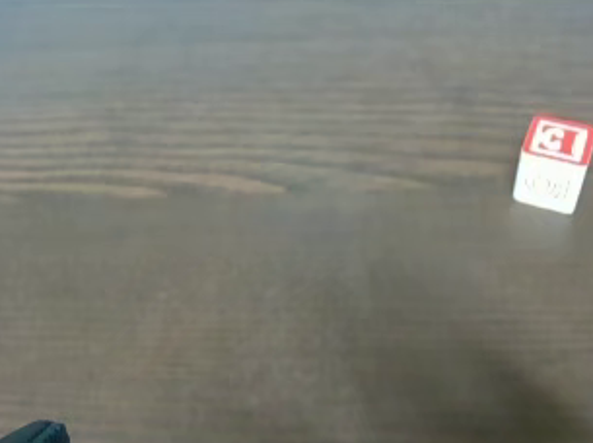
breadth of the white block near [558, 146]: 2.9 centimeters
